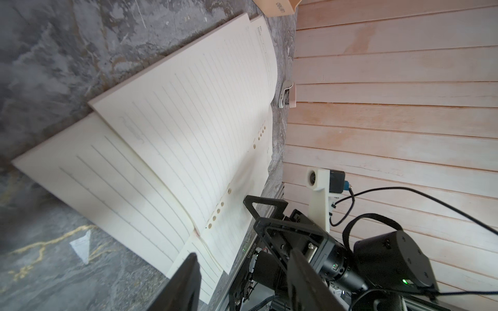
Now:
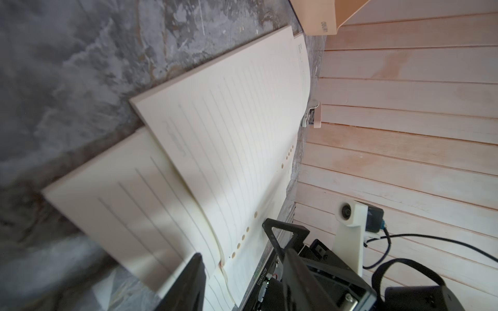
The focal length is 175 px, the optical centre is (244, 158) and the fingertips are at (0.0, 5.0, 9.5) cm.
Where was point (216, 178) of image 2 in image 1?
[176, 158]
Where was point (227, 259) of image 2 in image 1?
[202, 229]
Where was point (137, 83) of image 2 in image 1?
[84, 74]
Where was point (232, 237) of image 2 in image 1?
[201, 209]
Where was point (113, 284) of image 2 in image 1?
[90, 242]
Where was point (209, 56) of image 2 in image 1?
[154, 47]
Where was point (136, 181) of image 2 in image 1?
[93, 155]
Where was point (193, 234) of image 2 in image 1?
[160, 205]
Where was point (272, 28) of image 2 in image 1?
[224, 14]
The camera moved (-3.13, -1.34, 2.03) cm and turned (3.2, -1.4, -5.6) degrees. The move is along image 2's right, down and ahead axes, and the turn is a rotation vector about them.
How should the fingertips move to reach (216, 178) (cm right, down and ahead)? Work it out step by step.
In image 1: (176, 158)
Lens distortion: small
Without the rotation = (176, 158) rotated by (-3.2, 1.4, 5.6) degrees = (181, 161)
Parallax in x = 181 − 216 = -35 px
Pixels from centre = 181 − 244 = -63 px
Depth = (focal length × move right − pixels from centre × move ahead) / parallax = (175 × (-3.13) − (-63) × 2.03) / (-35) = (-547.75 − (-127.89)) / (-35) = -419.86 / (-35) = 12.0 cm
Right of the camera ≈ -1.9 cm
Down from the camera ≈ 1.2 cm
Offset = (right, down, depth) − fingertips = (-1.9, 1.2, 12.0) − (0.0, 5.0, 9.5) = (-1.9, -3.8, 2.5) cm
Would closing now pinch that exact spot? no
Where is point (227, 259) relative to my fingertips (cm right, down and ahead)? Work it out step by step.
In image 1: (202, 229)
Lens distortion: small
Without the rotation = (202, 229) rotated by (-3.2, 1.4, 5.6) degrees = (198, 236)
Parallax in x = 198 − 227 = -29 px
Pixels from centre = 198 − 244 = -46 px
Depth = (focal length × move right − pixels from centre × move ahead) / parallax = (175 × (-3.13) − (-46) × 2.03) / (-29) = (-547.75 − (-93.38)) / (-29) = -454.37 / (-29) = 15.7 cm
Right of the camera ≈ -1.6 cm
Down from the camera ≈ 8.5 cm
Offset = (right, down, depth) − fingertips = (-1.6, 8.5, 15.7) − (0.0, 5.0, 9.5) = (-1.6, 3.5, 6.2) cm
Would closing now pinch that exact spot? no
